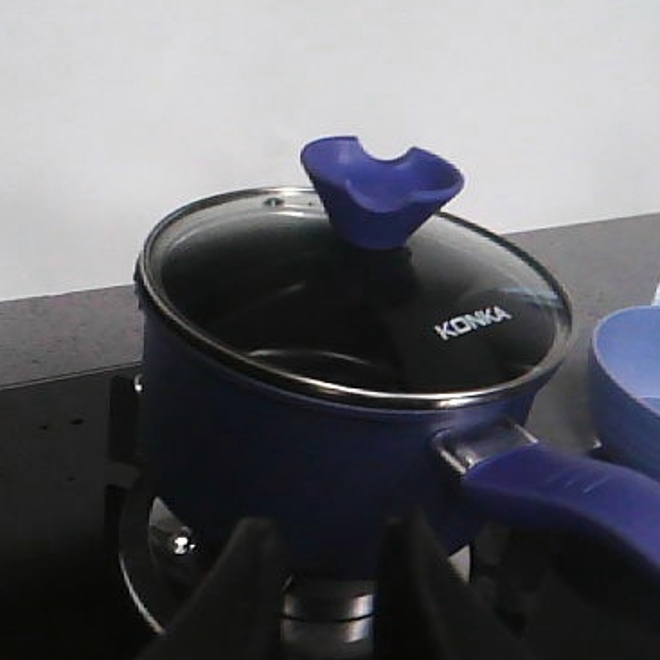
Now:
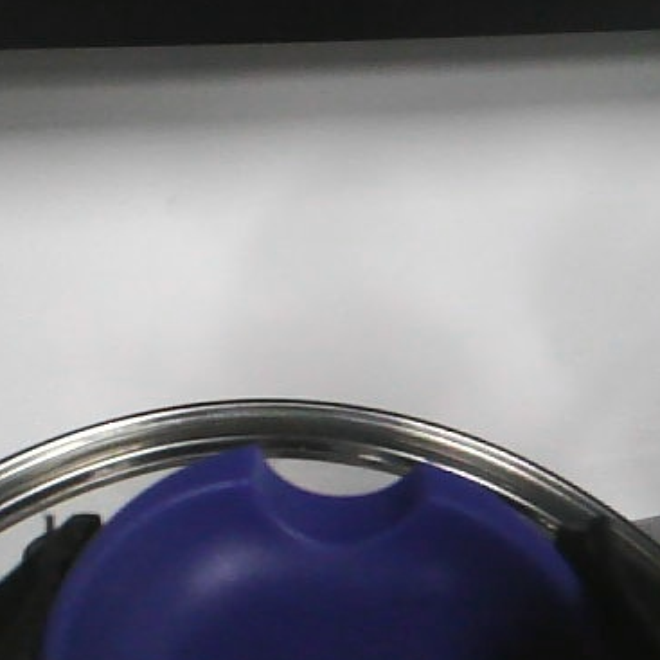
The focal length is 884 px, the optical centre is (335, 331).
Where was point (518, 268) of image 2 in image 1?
[132, 10]
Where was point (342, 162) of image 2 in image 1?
out of view
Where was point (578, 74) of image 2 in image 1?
out of view
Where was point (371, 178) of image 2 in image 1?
out of view
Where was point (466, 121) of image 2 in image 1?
out of view
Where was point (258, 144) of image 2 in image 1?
out of view
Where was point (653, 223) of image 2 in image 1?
out of view
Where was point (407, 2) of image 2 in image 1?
out of view
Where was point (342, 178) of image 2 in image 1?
out of view
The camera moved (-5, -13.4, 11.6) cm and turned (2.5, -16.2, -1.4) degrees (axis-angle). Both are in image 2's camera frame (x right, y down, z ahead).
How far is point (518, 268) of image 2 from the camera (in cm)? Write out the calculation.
Match in image 1: (132, 10)
Lens distortion: small
Corrected for the turn = (132, 10) rotated by (-2.5, 16.2, 1.4) degrees = (394, 58)
Parallax in y = 58 - 268 = -210 px
Pixels from centre = 58 - 331 = -273 px
Depth = (focal length · move down - pixels from centre · move ahead) / parallax = (884 · (-13.4) - (-273) · 11.6) / (-210) = (-11845.6 - (-3166.8)) / (-210) = -8678.8 / (-210) = 41.3 cm
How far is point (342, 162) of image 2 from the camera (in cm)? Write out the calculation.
Match in image 1: out of view, so can't triangulate
Depth ≈ 36.3 cm
